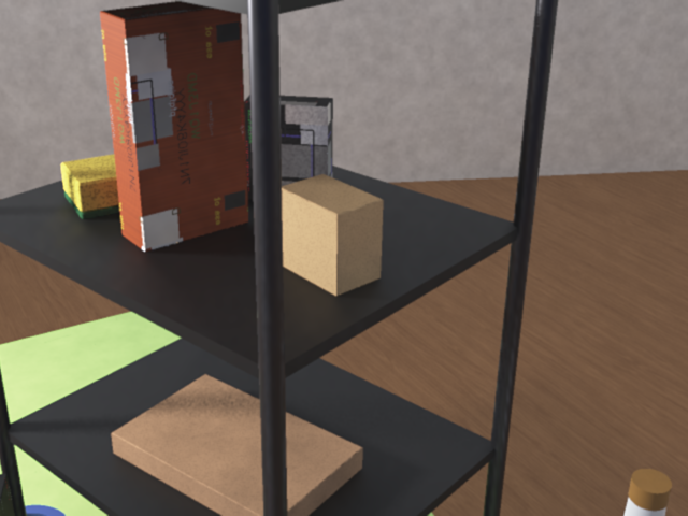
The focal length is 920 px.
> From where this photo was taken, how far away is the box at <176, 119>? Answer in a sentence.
The range from the camera to the box at <176, 119> is 0.687 m.
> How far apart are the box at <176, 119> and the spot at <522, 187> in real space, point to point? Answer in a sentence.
The real-world distance between the box at <176, 119> and the spot at <522, 187> is approximately 0.279 m.
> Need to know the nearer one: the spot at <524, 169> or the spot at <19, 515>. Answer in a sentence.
Comparing the spot at <524, 169> with the spot at <19, 515>, the nearer to the camera is the spot at <524, 169>.
